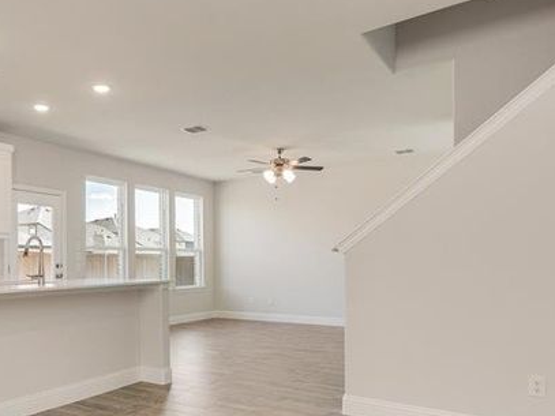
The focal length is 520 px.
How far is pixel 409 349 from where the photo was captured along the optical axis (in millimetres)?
3501

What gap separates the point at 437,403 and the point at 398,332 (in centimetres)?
49

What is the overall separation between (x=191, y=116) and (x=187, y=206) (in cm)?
414

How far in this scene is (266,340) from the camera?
7013 mm

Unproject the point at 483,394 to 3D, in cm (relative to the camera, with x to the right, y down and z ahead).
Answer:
(121, 114, 328)

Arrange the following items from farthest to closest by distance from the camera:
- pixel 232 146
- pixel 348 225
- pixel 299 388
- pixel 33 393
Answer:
1. pixel 348 225
2. pixel 232 146
3. pixel 299 388
4. pixel 33 393

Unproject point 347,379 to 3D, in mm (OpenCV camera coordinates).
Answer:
(465, 1219, 3676)

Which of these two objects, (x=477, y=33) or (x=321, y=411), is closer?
(x=321, y=411)

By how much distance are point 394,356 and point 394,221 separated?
896 mm

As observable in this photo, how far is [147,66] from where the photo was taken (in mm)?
4170

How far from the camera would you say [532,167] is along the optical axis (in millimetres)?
3295

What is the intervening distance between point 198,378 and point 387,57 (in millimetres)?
3179

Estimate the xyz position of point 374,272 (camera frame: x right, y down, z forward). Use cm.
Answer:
(63, 45, 365)

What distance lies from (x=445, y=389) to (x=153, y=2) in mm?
2995

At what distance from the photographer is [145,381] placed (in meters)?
4.28

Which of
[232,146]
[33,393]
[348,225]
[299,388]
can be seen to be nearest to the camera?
[33,393]

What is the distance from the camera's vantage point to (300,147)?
742 cm

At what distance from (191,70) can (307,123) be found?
210cm

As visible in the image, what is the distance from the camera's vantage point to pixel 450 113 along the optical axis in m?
6.07

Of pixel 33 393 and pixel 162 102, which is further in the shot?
pixel 162 102

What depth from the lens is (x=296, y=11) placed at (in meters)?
3.48

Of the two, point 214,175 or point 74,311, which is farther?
point 214,175

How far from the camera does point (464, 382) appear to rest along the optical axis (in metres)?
3.33
